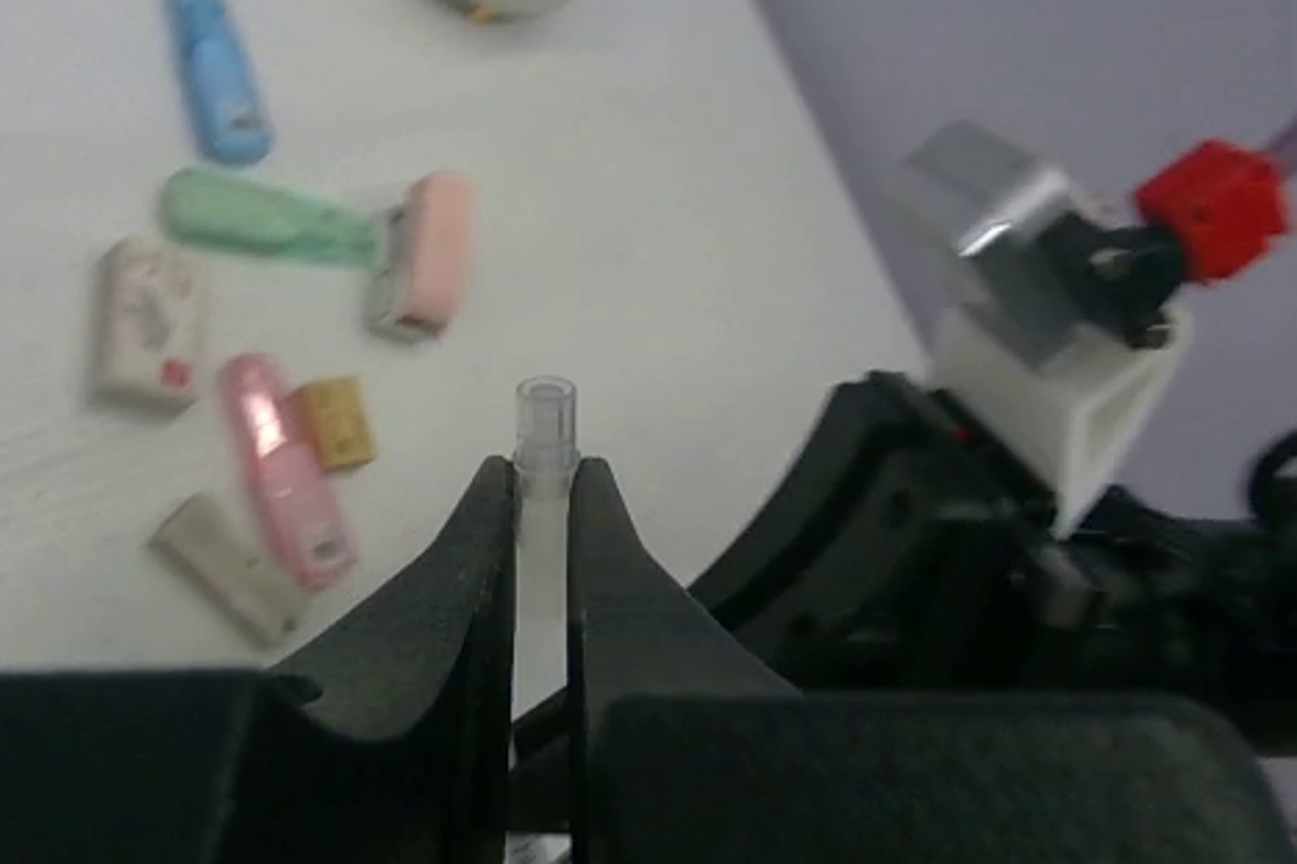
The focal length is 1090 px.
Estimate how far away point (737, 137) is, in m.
0.687
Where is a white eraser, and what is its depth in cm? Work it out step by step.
Pixel: (151, 284)
Endpoints: (97, 320), (202, 325)
Apparent size = sqrt((202 - 97)^2 + (325 - 320)^2) = 105 px
True size ≈ 3.2 cm
Depth = focal length * true size / apparent size = 1090 * 3.2 / 105 = 33.2 cm
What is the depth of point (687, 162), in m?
0.636
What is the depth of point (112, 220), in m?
0.374
